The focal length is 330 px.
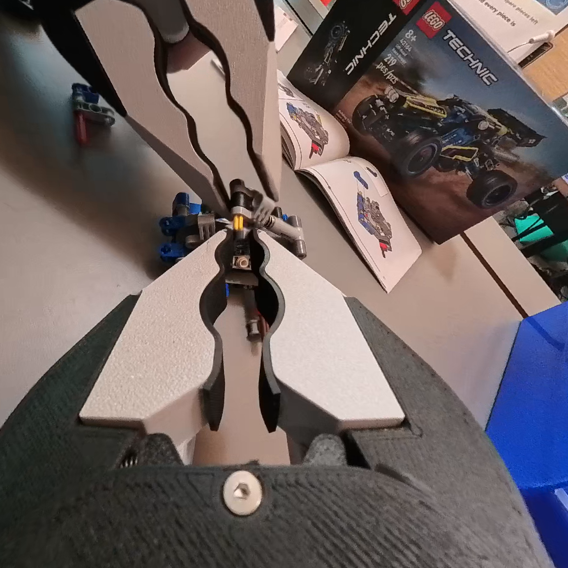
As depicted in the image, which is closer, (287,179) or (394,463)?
(394,463)

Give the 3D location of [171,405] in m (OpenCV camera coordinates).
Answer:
(-0.023, 0.024, 0.065)

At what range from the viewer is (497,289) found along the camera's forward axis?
17.45 inches

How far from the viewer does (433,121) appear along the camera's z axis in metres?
0.327

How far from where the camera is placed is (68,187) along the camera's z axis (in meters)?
0.157

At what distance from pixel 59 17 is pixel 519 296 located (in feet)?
1.776

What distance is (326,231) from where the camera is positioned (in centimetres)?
28.2

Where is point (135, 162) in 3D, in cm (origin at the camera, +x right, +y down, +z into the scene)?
(-9.4, -7.6, 19.1)

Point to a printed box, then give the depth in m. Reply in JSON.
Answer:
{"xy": [445, 107], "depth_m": 0.318}

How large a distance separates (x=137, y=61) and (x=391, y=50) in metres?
0.278

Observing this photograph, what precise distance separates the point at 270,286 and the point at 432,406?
0.049m

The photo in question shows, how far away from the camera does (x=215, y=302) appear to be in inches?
3.95

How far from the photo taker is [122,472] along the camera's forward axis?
5.1cm

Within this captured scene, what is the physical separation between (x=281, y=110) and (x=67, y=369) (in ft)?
0.963

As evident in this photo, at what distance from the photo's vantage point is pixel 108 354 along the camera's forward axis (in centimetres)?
7.3

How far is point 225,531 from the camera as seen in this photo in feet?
0.155

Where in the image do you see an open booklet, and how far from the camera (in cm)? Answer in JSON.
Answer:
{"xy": [351, 206], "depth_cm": 30.2}
